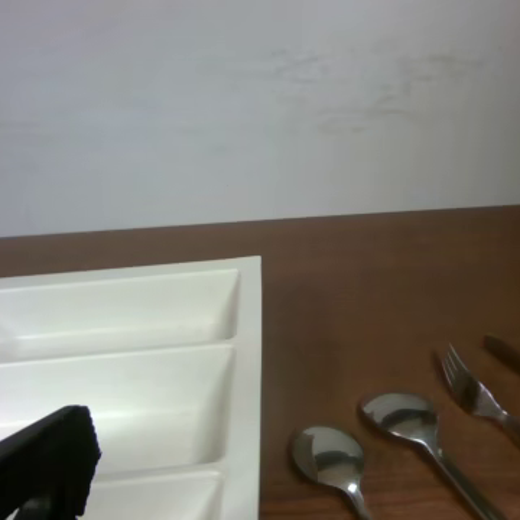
Query: What's the sideways direction that gets the gripper clear of the fork near (477,402)?
Result: Left
Query: Which horizontal direction does the fork near (477,402) take toward the spoon near (325,448) in this image, right or left?
Result: Left
Query: Someone wants to drag the metal handle near (470,493) to the spoon near (325,448). Do they drag it right or left in the picture?
Result: Left
Query: For the fork near (477,402) to reach the metal handle near (470,493), which vertical direction in the image does it need to move?
Result: Down
Query: Would a 20 centimetres forward shift leave the gripper's fingertips short of the metal handle near (470,493)? Return a boolean.
Result: False
